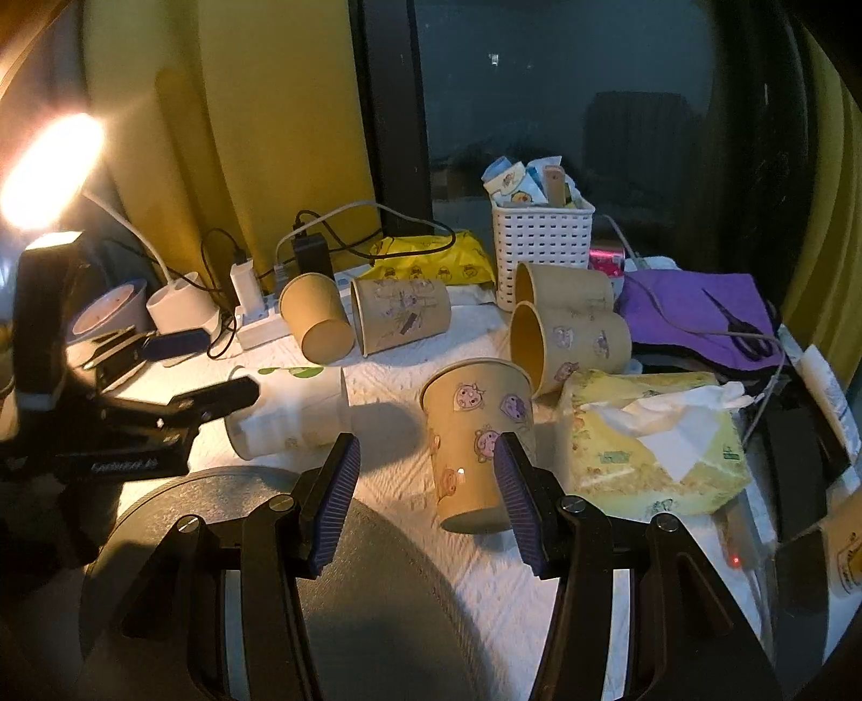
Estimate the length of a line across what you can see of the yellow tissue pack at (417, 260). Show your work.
Physical size ≈ 12.0 cm
Edges: (374, 264), (486, 256)
Size in pixels = √((486 - 374)² + (264 - 256)²) = 112 px
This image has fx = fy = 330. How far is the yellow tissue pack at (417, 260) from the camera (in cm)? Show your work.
Depth = focal length × physical size / size in pixels = 330 × 12.0 / 112 = 35.4 cm
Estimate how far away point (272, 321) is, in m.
0.34
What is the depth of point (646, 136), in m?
0.41
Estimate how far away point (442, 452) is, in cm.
16.6
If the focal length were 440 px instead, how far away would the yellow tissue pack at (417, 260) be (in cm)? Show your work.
Depth = focal length × physical size / size in pixels = 440 × 12.0 / 112 = 47.1 cm
